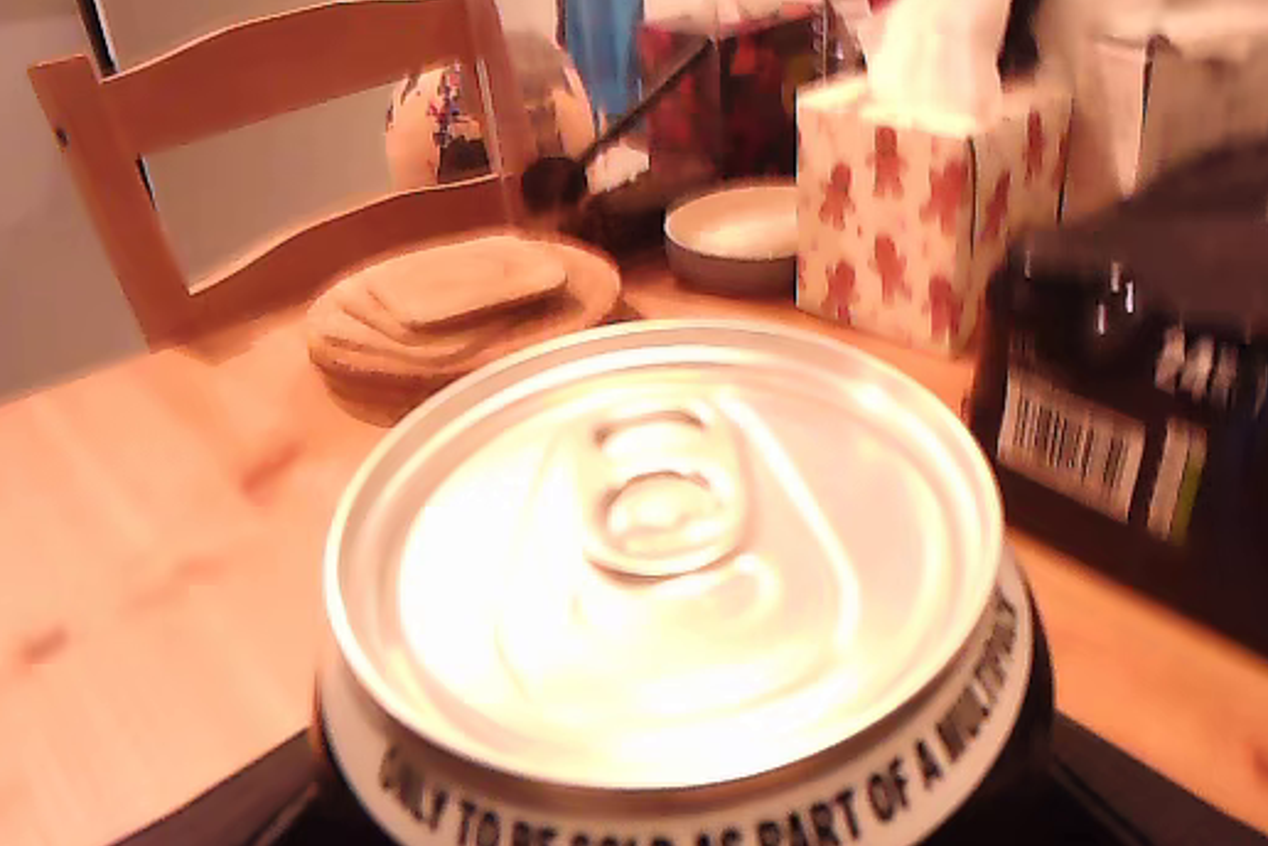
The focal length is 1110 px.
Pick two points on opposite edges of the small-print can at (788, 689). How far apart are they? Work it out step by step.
Physical size ≈ 5.8 cm
Edge pixels: (320, 689), (1050, 689)
Size in pixels = 1050 - 320 = 730 px
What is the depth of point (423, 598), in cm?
8.5
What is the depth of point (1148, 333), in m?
0.38
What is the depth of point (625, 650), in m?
0.08
